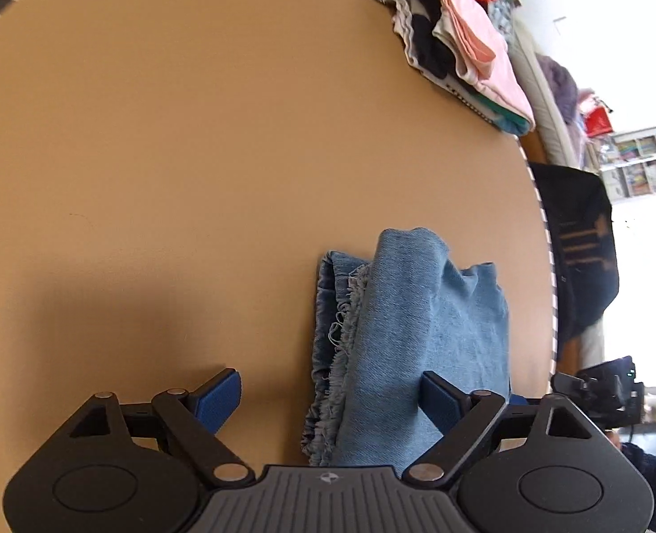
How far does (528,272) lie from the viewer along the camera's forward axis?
0.46 metres

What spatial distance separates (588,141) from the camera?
1.83 meters

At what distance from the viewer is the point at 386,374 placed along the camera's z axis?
0.428 feet

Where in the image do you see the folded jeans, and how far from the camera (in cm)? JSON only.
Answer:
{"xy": [415, 341], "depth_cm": 13.6}

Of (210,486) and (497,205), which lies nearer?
(210,486)

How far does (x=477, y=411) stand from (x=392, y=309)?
6.3cm

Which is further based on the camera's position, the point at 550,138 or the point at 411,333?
the point at 550,138

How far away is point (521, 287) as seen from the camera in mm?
432

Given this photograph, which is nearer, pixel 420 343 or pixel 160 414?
pixel 160 414

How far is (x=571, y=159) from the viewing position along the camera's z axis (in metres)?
1.10

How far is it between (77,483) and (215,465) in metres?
0.03

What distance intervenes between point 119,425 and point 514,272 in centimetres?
47.3

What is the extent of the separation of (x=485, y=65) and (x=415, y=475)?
1.476ft

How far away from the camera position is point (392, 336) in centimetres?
13.6

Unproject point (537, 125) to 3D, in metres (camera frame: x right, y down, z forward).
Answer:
(0.882, -0.625, 1.129)

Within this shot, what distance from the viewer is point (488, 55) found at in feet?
1.08

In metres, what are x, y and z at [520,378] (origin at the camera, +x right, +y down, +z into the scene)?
(0.275, 0.153, 0.399)

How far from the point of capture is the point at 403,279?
144mm
